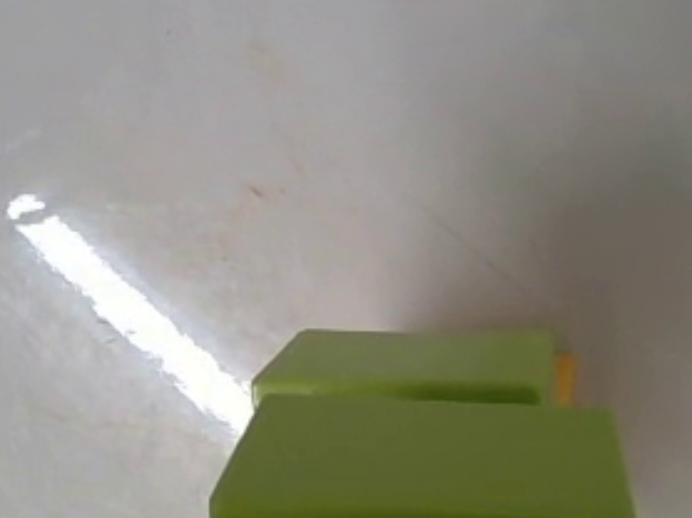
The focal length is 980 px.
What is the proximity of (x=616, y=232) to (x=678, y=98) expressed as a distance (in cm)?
2.1

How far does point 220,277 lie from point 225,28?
4.0cm

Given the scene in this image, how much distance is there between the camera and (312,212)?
16.0 cm

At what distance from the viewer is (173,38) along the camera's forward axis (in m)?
0.160

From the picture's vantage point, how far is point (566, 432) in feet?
0.271

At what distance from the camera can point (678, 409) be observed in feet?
0.496

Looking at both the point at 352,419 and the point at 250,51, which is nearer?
the point at 352,419

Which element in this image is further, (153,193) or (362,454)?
(153,193)

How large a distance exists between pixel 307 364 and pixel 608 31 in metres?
0.069

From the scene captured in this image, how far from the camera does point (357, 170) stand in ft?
0.514

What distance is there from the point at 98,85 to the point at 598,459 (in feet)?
0.378

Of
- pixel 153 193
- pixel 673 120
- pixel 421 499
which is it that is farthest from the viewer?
pixel 153 193

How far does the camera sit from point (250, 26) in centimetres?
15.6

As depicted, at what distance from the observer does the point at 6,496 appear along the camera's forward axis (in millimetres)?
192

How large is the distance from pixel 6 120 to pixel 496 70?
8.3cm

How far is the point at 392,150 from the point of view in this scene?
0.506ft

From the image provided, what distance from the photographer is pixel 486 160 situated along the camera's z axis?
0.150 m

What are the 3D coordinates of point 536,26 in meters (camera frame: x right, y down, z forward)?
(0.028, -0.033, 0.144)

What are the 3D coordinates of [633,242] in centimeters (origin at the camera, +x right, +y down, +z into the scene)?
(4.4, -0.2, 14.7)

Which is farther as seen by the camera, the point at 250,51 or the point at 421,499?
the point at 250,51

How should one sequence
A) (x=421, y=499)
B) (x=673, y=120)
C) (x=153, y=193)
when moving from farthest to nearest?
1. (x=153, y=193)
2. (x=673, y=120)
3. (x=421, y=499)

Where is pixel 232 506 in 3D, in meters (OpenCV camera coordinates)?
(-0.009, 0.019, 0.073)

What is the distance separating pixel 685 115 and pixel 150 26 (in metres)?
0.083
